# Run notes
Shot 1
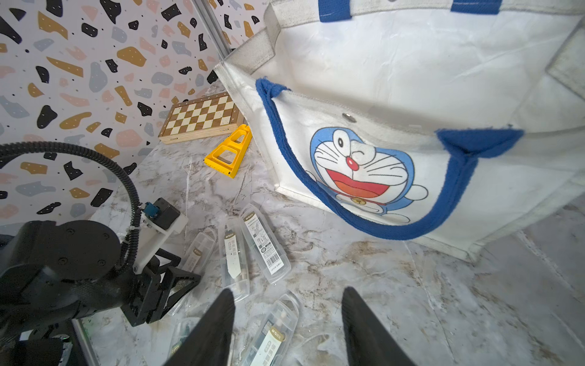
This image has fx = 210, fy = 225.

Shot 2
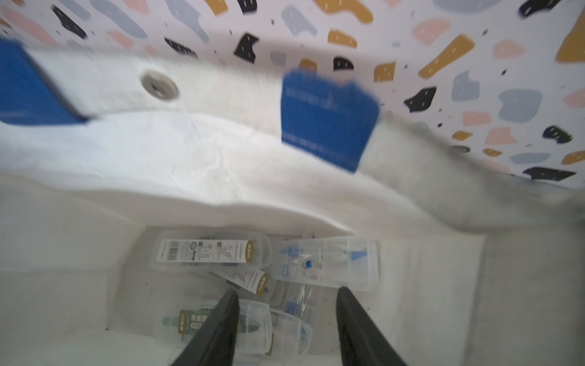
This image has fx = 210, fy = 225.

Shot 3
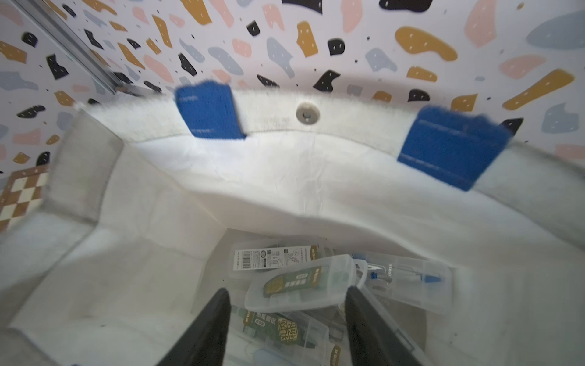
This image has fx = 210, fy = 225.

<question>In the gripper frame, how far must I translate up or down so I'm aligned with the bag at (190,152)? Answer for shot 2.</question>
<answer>4.3 cm up</answer>
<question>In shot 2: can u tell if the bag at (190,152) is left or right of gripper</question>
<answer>Left</answer>
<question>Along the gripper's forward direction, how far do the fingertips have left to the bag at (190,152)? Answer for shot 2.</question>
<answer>Approximately 6.7 cm</answer>
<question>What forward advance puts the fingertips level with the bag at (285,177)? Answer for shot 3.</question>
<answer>Approximately 10.2 cm</answer>
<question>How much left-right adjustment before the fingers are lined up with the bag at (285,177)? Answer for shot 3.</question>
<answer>0.4 cm left</answer>
